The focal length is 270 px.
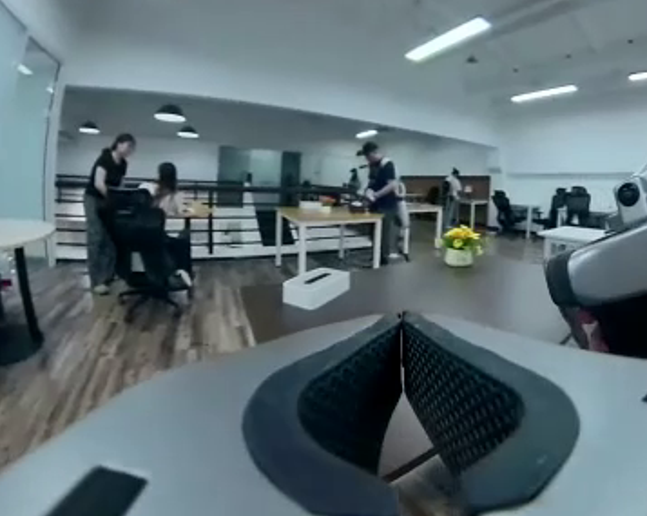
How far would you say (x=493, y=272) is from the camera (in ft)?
3.465

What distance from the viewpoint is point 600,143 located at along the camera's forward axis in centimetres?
326.3

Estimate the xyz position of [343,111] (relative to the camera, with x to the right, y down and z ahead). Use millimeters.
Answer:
(238, -2323, 3989)

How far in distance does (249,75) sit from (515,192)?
242.36 inches

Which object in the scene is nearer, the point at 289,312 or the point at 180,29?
the point at 289,312

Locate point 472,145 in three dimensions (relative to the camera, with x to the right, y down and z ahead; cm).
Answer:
(355.8, -263.1, 558.1)

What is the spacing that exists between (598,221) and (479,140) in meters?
3.231

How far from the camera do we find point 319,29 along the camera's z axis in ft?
11.030

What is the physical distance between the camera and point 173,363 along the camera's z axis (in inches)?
70.82

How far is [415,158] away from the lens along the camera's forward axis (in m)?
6.652

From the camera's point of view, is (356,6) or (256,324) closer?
(256,324)

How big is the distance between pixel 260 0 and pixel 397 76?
2.681 meters

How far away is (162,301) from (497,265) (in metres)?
2.777

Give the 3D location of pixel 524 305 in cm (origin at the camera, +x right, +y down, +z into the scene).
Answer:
(60.9, 18.4, 73.5)

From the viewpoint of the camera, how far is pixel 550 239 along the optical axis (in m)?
1.803

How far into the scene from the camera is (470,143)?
18.110ft

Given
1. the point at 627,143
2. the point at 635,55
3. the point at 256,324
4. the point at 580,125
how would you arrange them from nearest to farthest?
1. the point at 256,324
2. the point at 635,55
3. the point at 627,143
4. the point at 580,125

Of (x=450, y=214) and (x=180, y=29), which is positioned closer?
(x=180, y=29)

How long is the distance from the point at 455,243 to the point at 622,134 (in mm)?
5484

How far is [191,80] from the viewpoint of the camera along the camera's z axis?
313.4cm

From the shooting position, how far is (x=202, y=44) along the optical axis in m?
2.996

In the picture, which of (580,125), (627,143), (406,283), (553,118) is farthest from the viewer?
(553,118)

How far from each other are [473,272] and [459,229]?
0.812 feet
